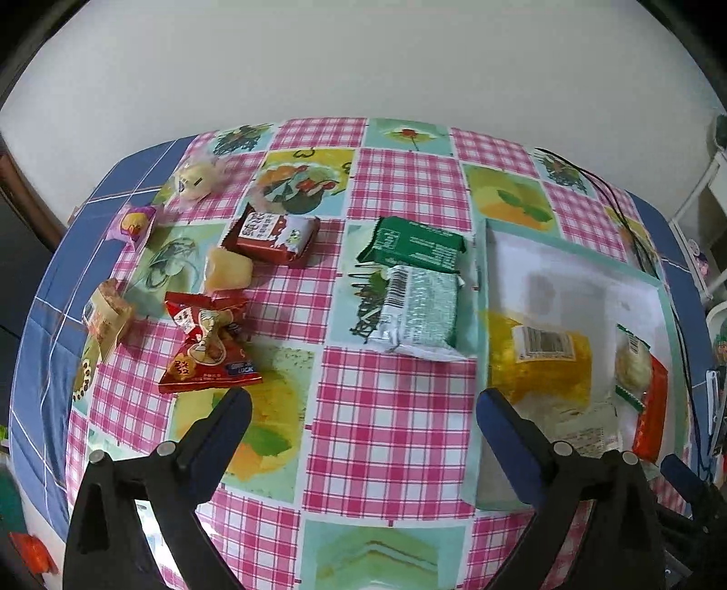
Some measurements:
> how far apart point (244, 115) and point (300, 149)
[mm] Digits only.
168
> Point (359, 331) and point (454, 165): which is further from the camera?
point (454, 165)
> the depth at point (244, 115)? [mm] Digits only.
343
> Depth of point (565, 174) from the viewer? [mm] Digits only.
300
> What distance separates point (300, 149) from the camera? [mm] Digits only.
304
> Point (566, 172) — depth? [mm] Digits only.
302
